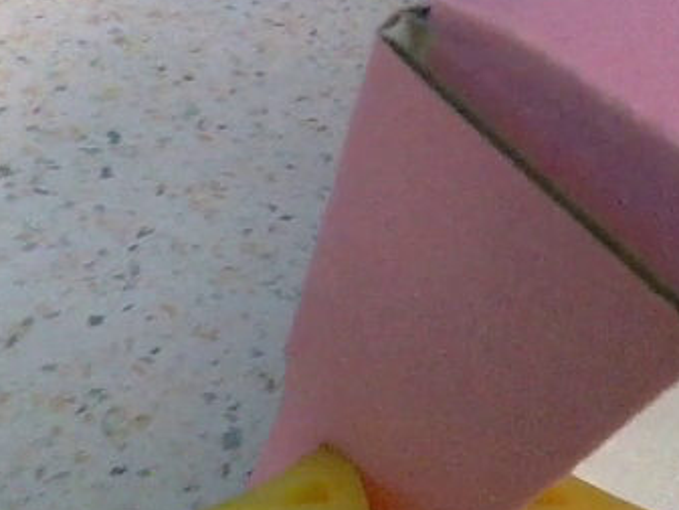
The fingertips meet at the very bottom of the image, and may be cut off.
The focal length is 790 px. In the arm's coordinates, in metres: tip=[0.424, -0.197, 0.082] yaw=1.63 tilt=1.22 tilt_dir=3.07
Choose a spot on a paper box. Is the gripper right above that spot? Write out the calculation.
Paper box: pixel (576, 231)
Spot straight below the gripper: (424, 500)
Gap right in the picture ≈ -0.007 m, after correcting for the viewing angle (in raw pixels, the point is right of the landing spot)
Gap up in the picture ≈ -0.002 m
Picture right, in the arm's axes = (cos(yaw), sin(yaw)) = (cos(1.63), sin(1.63)) = (-0.059, 0.998)
Picture up, in the arm's axes = (-sin(yaw), cos(yaw)) = (-0.998, -0.059)
Move = gap right · picture right + gap up · picture up = -0.007 · (-0.059, 0.998) + (-0.002) · (-0.998, -0.059) = (0.002, -0.007) m
Goal = tip + move = (0.424, -0.197) + (0.002, -0.007) = (0.426, -0.204) m
Length of the move = √(0.002² + (-0.007)²) = 0.007 m
Lined up (within 0.02 m)? 0.007 < 0.02, so yes
